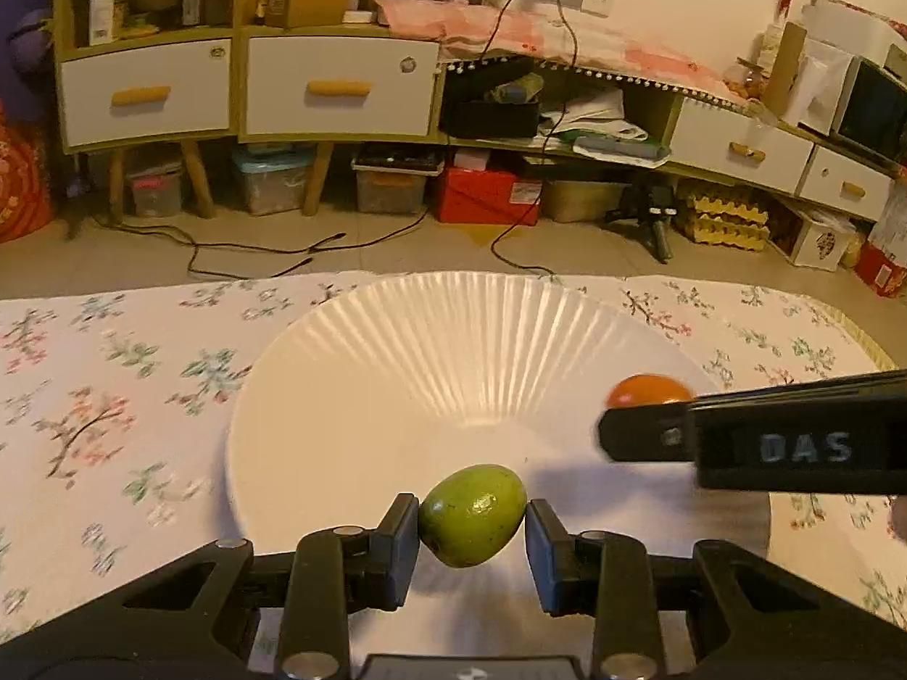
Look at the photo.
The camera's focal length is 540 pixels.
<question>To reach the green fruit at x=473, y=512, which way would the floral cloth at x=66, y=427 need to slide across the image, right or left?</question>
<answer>right</answer>
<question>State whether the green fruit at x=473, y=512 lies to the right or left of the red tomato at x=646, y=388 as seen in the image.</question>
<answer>left</answer>
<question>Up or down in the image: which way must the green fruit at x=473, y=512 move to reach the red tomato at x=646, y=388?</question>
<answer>up</answer>
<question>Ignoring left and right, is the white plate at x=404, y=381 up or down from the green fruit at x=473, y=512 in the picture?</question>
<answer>up</answer>
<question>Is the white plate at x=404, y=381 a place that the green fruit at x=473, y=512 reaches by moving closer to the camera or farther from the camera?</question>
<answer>farther</answer>
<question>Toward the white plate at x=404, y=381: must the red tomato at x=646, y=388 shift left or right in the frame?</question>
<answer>left</answer>
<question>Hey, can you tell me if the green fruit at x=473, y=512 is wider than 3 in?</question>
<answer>no</answer>
